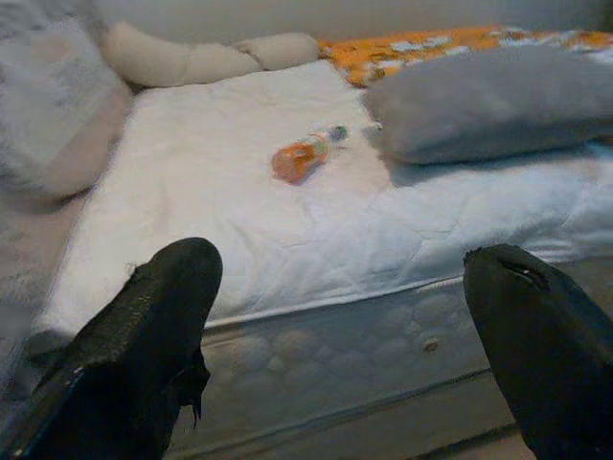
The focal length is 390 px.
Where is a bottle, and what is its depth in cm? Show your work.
Pixel: (294, 160)
Edges: (302, 139), (318, 164)
Apparent size = sqrt((318 - 302)^2 + (164 - 139)^2) = 30 px
Actual size ≈ 5.0 cm
Distance = focal length * actual size / apparent size = 390 * 5.0 / 30 = 65.0 cm
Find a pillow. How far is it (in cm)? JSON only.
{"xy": [505, 101], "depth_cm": 57.2}
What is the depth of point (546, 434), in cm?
7.0
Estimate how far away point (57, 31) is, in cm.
89.1
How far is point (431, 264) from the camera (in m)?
0.516
